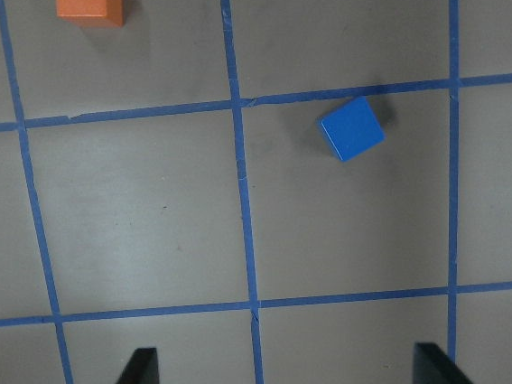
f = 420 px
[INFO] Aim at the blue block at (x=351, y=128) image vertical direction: up
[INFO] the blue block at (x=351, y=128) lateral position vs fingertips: right: 87 millimetres
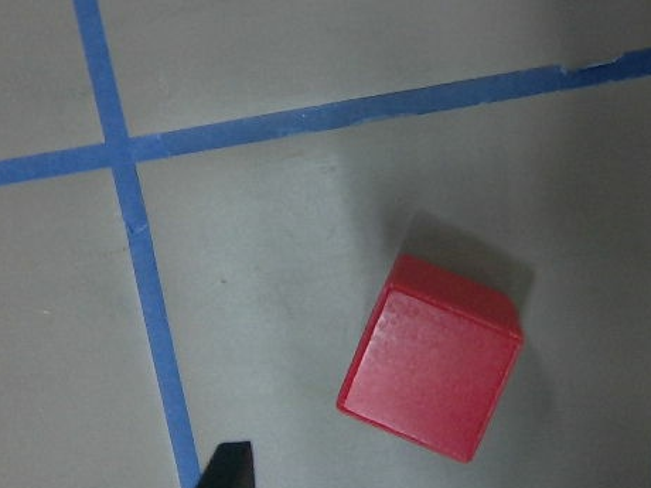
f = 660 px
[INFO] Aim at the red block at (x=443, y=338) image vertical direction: up
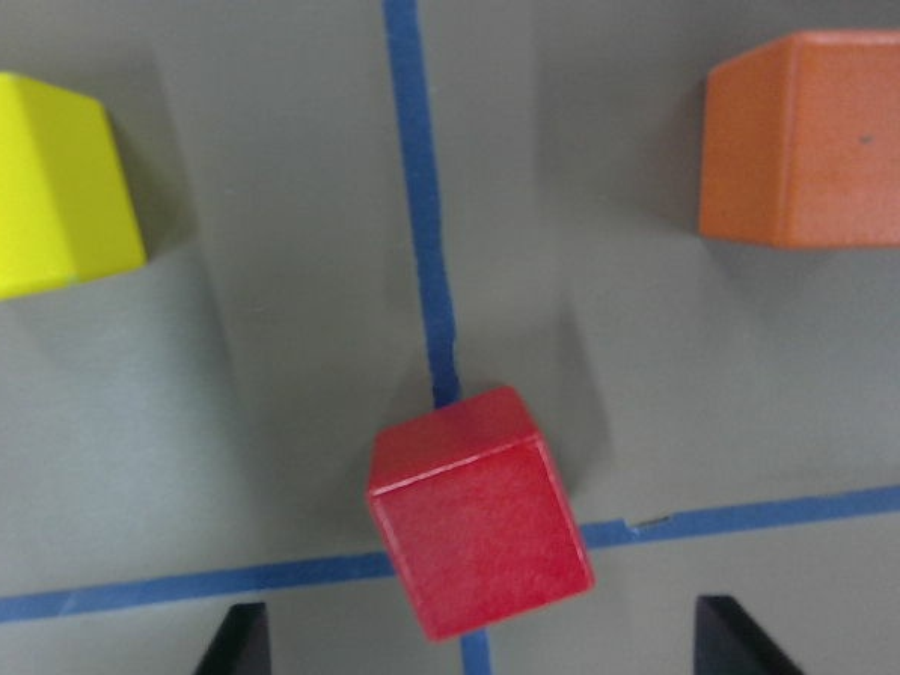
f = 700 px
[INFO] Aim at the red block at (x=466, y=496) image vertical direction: up
